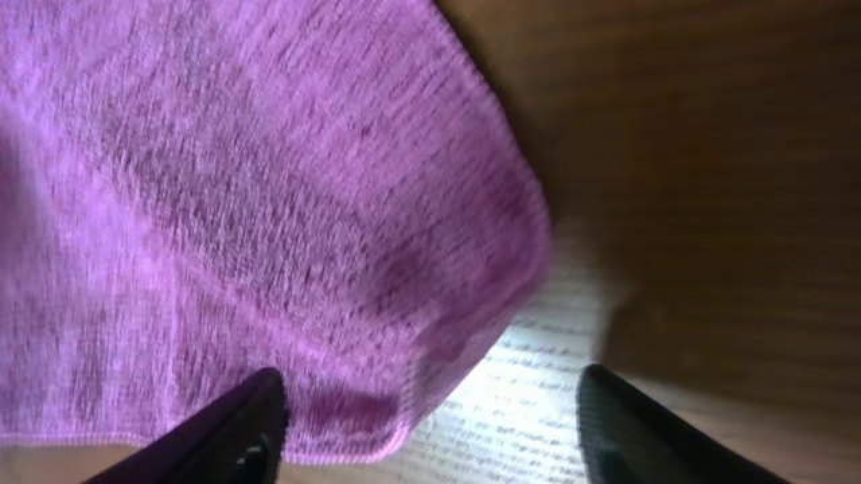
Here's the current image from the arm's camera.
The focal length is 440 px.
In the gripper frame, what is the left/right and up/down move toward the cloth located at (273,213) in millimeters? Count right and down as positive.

[-42, -28]

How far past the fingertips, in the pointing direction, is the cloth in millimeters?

41

